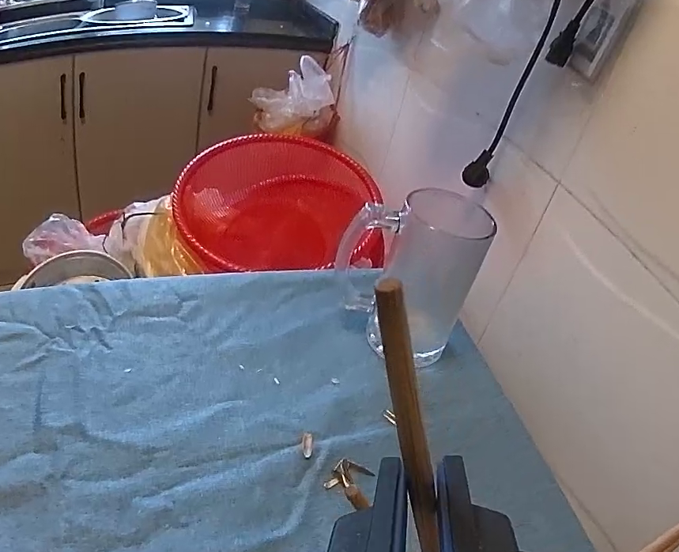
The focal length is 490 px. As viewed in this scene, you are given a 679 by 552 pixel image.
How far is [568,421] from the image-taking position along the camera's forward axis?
501mm

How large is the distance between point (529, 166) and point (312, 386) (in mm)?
378

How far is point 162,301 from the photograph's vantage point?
1.496 feet

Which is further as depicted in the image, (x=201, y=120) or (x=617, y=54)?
(x=201, y=120)

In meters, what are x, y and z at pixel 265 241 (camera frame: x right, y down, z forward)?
(-0.130, -0.061, 0.843)

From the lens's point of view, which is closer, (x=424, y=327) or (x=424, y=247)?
(x=424, y=247)

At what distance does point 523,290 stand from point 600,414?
187mm

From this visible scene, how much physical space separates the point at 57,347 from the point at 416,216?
33.6 cm

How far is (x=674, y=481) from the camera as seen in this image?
1.160 ft

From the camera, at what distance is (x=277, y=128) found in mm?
1132

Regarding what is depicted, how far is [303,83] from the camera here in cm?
108.2

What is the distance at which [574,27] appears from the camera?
0.446 m

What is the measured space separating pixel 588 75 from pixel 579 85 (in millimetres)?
21

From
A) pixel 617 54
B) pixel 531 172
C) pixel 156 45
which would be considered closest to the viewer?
pixel 617 54

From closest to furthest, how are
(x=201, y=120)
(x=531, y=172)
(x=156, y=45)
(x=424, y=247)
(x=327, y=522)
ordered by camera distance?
(x=327, y=522), (x=424, y=247), (x=531, y=172), (x=156, y=45), (x=201, y=120)

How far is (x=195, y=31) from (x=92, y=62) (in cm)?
28.5

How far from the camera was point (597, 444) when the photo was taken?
45.5 cm

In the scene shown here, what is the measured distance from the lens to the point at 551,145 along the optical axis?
52.3 centimetres

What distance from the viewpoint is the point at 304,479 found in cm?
33.7

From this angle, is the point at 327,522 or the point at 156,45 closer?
the point at 327,522

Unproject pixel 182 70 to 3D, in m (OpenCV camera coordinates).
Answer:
(-0.437, -0.557, 1.184)

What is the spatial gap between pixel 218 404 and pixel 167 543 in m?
0.125

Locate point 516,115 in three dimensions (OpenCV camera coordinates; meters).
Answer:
(0.220, -0.214, 0.579)
